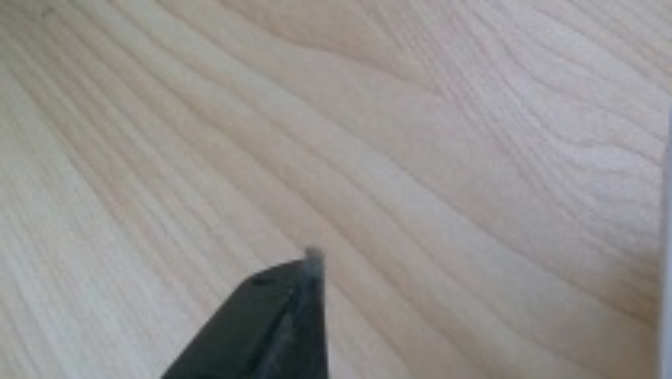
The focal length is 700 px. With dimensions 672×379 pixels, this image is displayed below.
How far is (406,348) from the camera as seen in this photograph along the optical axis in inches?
6.26

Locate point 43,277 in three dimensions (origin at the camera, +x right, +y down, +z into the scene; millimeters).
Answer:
(-70, 22, 186)

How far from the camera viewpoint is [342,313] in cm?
16.6

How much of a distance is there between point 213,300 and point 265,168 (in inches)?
1.43

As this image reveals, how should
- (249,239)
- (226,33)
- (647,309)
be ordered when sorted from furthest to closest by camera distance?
1. (226,33)
2. (249,239)
3. (647,309)

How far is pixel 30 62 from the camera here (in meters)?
0.217

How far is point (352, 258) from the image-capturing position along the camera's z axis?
171mm

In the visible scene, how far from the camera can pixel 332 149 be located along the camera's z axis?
18.6cm

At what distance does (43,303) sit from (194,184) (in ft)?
0.150

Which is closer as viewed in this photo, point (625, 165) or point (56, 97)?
point (625, 165)

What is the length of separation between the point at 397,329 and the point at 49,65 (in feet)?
0.412

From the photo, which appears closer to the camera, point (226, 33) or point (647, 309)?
point (647, 309)

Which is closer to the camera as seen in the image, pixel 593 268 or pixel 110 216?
pixel 593 268

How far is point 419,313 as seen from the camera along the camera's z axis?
6.38 inches

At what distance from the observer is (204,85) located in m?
0.203

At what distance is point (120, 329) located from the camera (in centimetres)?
17.6

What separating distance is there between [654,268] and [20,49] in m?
0.183

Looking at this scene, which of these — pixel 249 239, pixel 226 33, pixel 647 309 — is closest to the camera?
pixel 647 309

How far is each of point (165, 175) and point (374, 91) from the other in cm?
5.8

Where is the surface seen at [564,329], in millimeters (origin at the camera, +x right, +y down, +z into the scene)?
(52, 32, 153)

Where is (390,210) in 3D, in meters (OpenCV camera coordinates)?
(0.014, 0.005, 0.175)

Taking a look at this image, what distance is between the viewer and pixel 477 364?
15.4 centimetres

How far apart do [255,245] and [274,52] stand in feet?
0.188
